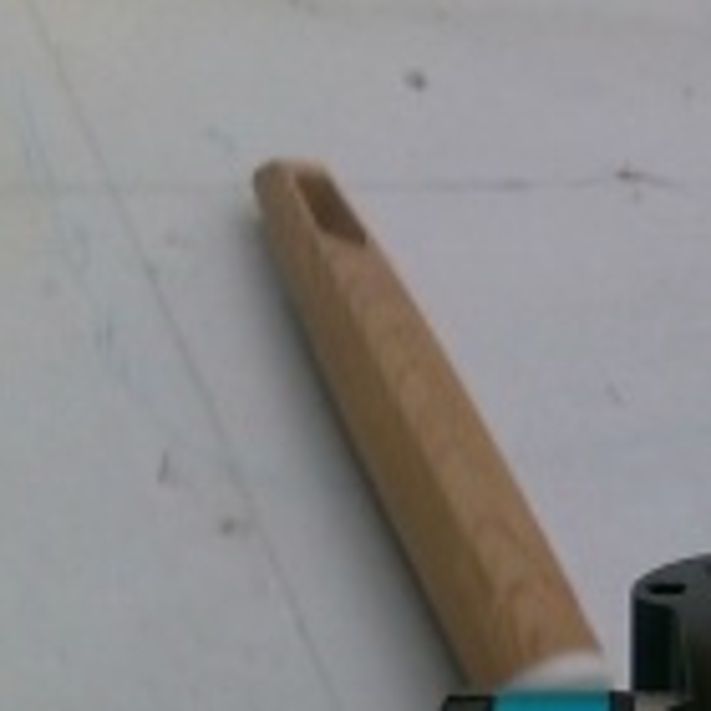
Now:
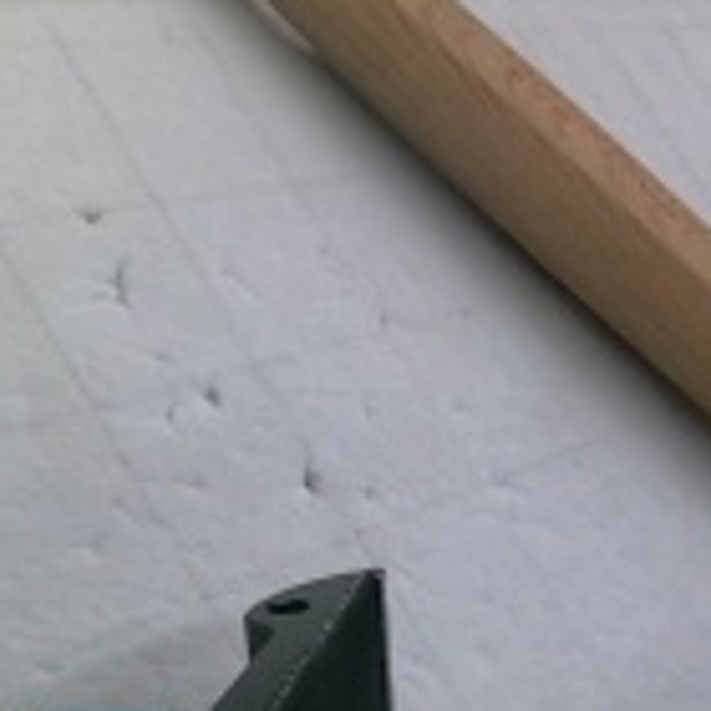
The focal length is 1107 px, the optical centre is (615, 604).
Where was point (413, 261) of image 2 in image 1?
out of view
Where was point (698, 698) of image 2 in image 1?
out of view
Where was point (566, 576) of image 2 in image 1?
out of view
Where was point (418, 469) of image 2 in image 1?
out of view
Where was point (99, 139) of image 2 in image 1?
out of view
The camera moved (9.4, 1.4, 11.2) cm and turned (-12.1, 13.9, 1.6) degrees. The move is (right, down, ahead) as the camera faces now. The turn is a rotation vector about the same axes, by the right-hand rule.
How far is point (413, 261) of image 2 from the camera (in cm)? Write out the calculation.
Match in image 1: out of view, so can't triangulate
Depth: about 15.2 cm
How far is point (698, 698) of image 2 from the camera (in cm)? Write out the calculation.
Match in image 1: out of view, so can't triangulate
Depth: about 14.9 cm
